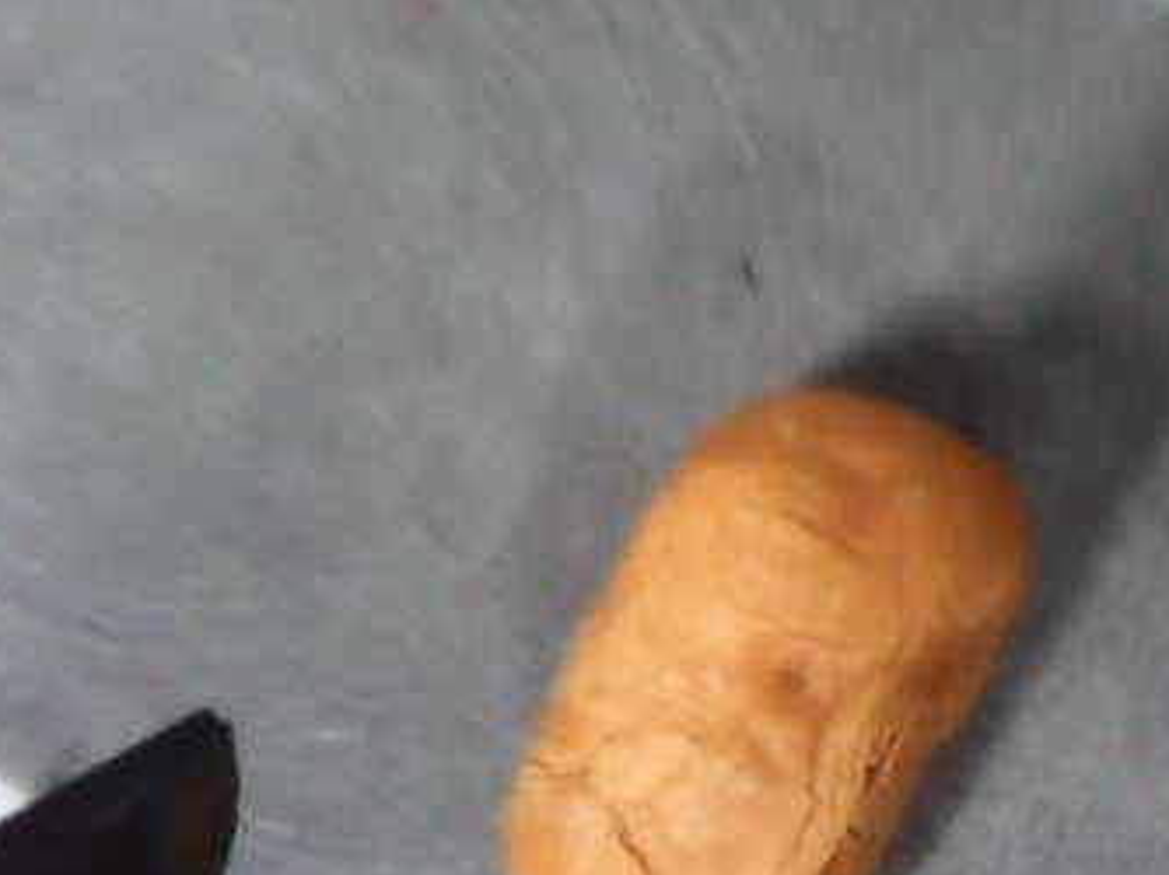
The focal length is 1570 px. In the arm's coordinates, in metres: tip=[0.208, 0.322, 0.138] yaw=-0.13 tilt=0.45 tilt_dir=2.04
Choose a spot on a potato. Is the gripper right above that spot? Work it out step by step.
Potato: pixel (764, 754)
Going straight down, the gripper lands at: (942, 628)
Gap right in the picture ≈ -0.020 m
Gap up in the picture ≈ -0.016 m
Picture right, in the arm's axes = (cos(yaw), sin(yaw)) = (cos(-0.13), sin(-0.13)) = (0.992, -0.130)
Picture up, in the arm's axes = (-sin(yaw), cos(yaw)) = (0.130, 0.992)
Move = gap right × picture right + gap up × picture up = -0.020 × (0.992, -0.130) + (-0.016) × (0.130, 0.992) = (-0.022, -0.013) m
Goal = tip + move = (0.208, 0.322) + (-0.022, -0.013) = (0.186, 0.309) m
Distance to move = √((-0.022)² + (-0.013)²) = 0.026 m
Lined up (within 0.02 m)? 0.026 ≥ 0.02, so no
